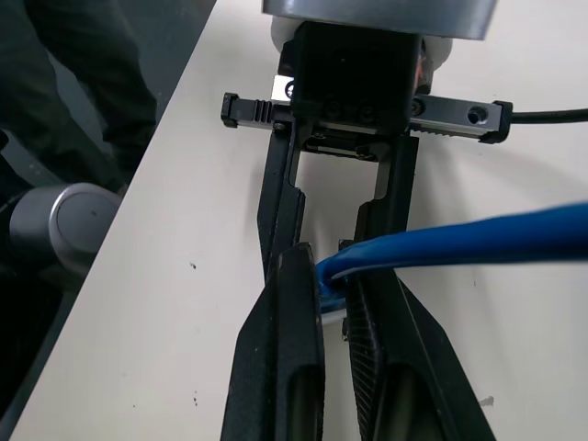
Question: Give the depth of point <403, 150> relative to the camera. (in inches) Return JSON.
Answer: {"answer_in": 5}

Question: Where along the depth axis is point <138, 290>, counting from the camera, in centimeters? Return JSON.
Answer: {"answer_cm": 16}

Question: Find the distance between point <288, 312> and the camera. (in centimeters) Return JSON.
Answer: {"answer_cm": 7}

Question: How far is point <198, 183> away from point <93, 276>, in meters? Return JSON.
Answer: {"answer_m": 0.07}

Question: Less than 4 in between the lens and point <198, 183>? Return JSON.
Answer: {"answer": false}

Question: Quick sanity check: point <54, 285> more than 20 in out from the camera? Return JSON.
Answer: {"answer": false}

